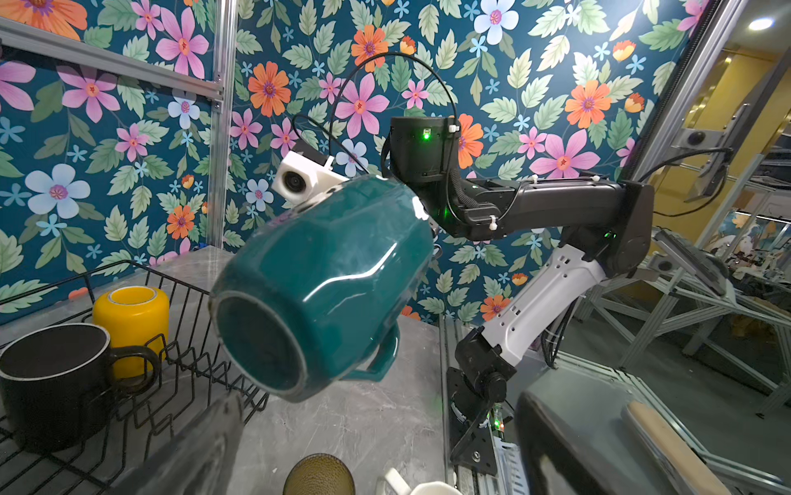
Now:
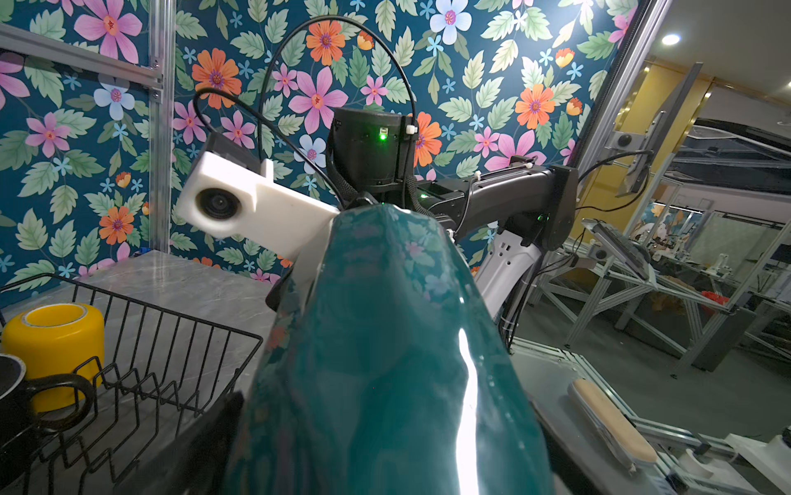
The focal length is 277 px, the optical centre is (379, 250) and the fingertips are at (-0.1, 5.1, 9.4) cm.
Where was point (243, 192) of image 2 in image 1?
[308, 176]
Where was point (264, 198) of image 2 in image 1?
[323, 180]
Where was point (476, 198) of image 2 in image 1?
[527, 197]
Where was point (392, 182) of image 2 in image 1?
[437, 173]
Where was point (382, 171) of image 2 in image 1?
[427, 164]
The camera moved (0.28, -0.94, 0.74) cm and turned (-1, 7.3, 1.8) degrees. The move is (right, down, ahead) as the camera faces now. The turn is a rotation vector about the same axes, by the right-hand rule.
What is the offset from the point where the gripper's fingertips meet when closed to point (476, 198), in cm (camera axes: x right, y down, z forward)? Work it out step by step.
In image 1: (527, 197)
Lens distortion: small
Corrected for the turn = (527, 197) rotated by (1, -7.3, -1.8) degrees = (483, 191)
Disparity in x = 483 - 476 = 7 px, too small to triangulate
Depth: about 29.9 cm
Right of the camera: about 10.5 cm
Down from the camera: about -5.3 cm
Offset = (right, down, depth) - fingertips = (10.5, -5.3, 29.9) - (-0.1, 5.1, 9.4) = (10.6, -10.4, 20.5) cm
Between the fingers? no
